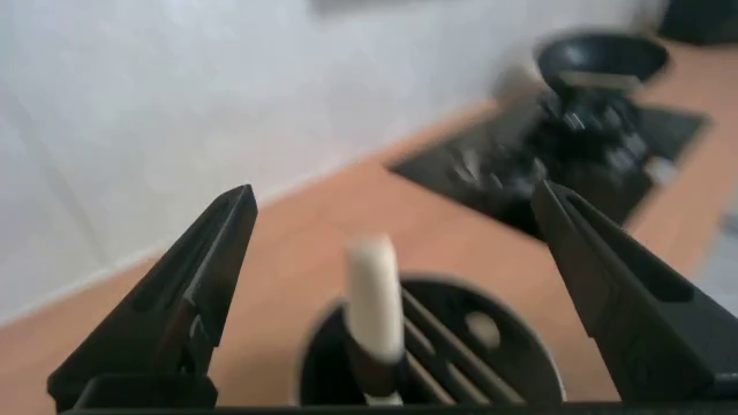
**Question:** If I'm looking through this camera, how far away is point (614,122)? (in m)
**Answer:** 0.797 m

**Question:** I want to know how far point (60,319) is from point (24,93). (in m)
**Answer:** 0.286 m

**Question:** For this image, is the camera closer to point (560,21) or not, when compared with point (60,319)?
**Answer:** No

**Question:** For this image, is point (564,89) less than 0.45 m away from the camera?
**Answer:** No

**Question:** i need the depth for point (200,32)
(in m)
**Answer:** 0.532 m

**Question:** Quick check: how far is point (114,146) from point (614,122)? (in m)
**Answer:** 0.927 m

